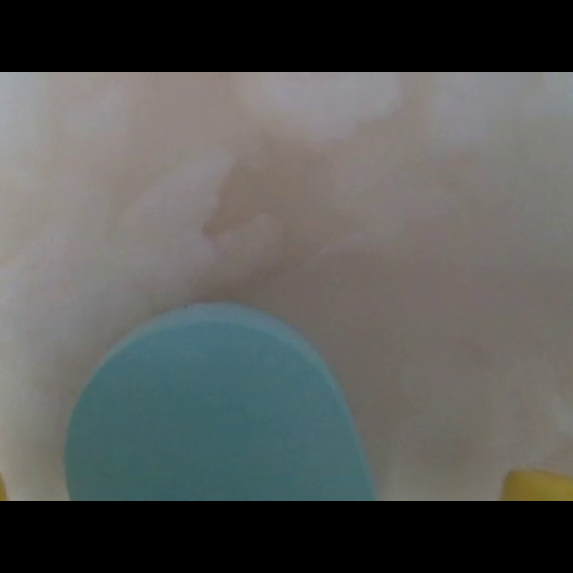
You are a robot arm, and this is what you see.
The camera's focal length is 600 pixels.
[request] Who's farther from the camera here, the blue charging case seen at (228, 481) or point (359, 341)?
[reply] point (359, 341)
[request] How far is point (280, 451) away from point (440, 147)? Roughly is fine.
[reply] 6 cm
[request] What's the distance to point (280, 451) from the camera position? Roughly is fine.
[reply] 8 cm
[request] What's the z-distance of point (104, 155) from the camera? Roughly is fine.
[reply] 10 cm
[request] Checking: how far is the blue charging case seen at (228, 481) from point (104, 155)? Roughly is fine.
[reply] 6 cm
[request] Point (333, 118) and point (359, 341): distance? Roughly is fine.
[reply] 4 cm
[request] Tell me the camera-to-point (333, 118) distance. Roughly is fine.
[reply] 10 cm
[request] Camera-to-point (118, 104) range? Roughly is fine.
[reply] 10 cm
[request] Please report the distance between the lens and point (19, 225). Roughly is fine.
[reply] 10 cm
